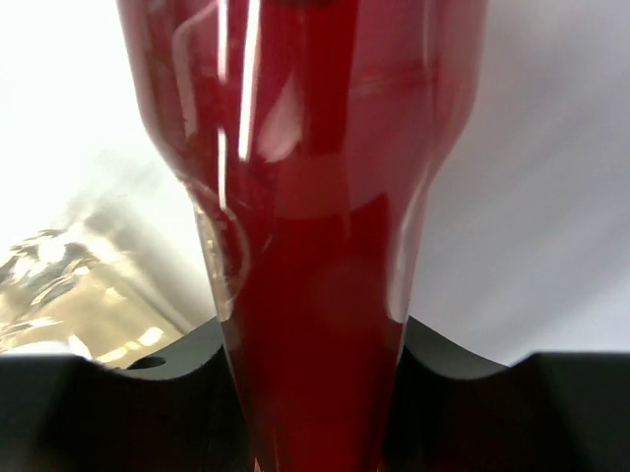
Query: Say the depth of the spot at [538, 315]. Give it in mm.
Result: 155 mm
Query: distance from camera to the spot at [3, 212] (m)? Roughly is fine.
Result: 0.17 m
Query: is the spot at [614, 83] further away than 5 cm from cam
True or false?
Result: true
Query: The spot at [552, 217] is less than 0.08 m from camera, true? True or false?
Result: false
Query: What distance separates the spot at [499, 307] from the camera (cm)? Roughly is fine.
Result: 16 cm
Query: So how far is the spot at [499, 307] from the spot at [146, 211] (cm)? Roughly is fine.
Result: 15 cm
